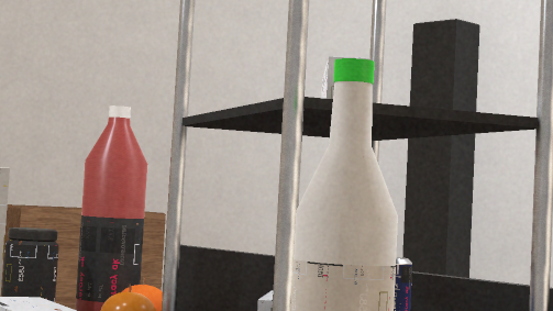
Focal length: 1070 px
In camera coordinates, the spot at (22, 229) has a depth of 1.39 m.
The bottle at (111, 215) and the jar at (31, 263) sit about 0.13 m from each other.
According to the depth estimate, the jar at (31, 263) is 1.38 m from the camera.
